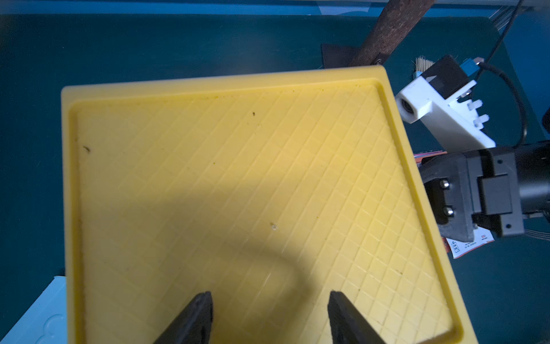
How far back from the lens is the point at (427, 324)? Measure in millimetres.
Its depth is about 111 millimetres.
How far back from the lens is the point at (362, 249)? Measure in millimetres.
Its depth is about 115 millimetres.
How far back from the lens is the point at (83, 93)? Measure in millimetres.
Its depth is about 107 millimetres.
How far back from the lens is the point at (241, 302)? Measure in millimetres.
Its depth is about 99 millimetres.
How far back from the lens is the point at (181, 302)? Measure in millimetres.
Its depth is about 96 millimetres.
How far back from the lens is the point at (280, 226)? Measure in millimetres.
Its depth is about 111 millimetres.
